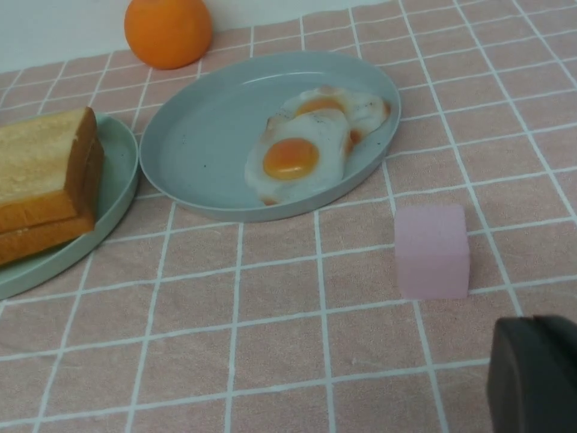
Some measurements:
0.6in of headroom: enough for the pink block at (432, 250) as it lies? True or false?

False.

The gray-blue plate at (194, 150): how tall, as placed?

Its top is 0.6in up.

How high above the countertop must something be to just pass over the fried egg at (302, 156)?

Its top is 0.7in up.

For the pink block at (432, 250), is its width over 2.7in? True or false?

False.

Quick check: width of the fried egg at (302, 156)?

Approximately 2.7in.

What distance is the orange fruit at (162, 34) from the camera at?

I'd say 18.6in.

